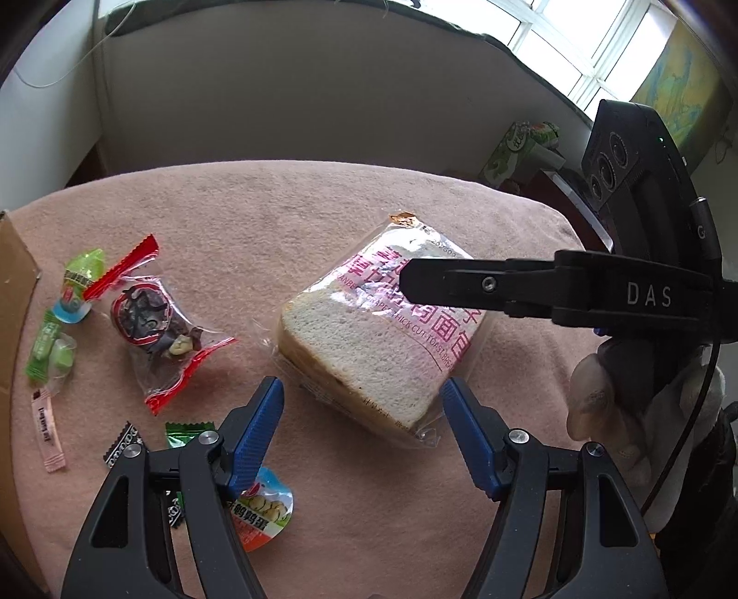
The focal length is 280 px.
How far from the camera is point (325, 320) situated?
0.122 metres

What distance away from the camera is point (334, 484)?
0.114 metres

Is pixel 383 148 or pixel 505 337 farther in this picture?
pixel 383 148

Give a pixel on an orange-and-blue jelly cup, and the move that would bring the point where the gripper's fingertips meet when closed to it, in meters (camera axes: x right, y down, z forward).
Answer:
[258, 516], offset (-0.042, 0.049, -0.046)

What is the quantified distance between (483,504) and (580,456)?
0.093 m

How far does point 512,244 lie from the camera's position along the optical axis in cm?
25.0

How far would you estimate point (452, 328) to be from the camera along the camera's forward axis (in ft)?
0.416

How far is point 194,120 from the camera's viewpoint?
44.2cm

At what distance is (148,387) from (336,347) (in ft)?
0.295

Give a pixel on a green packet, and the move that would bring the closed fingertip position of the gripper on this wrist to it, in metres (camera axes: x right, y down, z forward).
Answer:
[521,152], offset (0.460, -0.483, 0.515)

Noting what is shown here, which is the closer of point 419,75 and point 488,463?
point 488,463

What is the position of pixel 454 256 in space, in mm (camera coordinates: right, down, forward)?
(50, -27, 150)

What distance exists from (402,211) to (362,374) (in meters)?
0.155

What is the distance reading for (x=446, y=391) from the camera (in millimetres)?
111

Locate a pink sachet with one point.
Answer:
(46,429)

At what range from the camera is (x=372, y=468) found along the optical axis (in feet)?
0.404

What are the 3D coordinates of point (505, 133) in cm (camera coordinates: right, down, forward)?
(43.4, -53.0, 67.1)

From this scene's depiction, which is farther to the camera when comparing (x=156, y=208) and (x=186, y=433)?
(x=156, y=208)

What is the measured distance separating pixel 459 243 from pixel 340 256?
0.348 ft

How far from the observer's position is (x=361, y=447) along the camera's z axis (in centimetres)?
12.8
